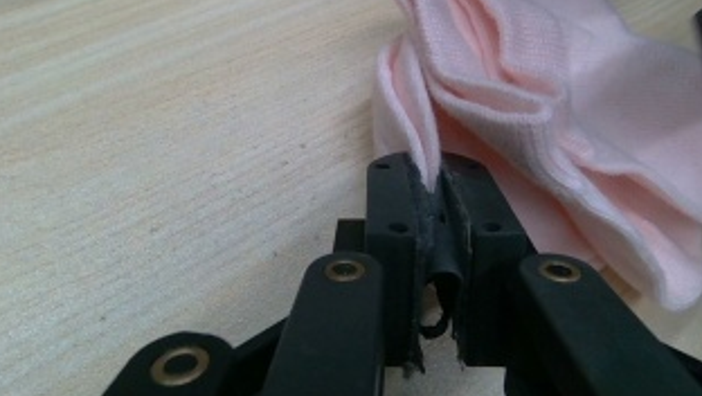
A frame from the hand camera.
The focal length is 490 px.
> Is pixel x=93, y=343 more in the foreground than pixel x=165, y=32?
Yes.
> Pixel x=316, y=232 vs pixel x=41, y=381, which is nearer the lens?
Pixel x=41, y=381.
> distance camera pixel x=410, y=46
Roughly 0.100 m.
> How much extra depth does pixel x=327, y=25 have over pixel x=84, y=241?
Roughly 0.040 m.
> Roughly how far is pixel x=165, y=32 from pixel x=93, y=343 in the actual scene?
Roughly 0.080 m.
